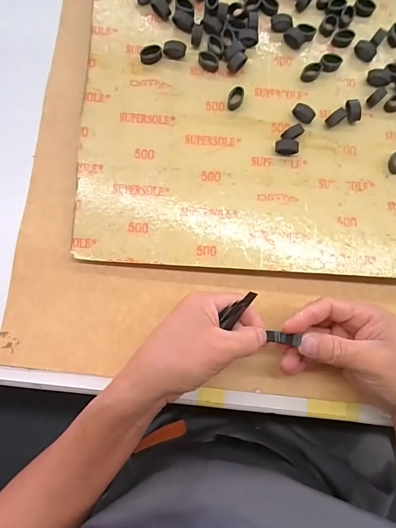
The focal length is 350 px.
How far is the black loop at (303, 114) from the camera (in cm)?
34.3
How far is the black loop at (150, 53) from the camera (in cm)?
34.7
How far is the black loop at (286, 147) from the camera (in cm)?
33.8
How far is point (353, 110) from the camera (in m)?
0.337
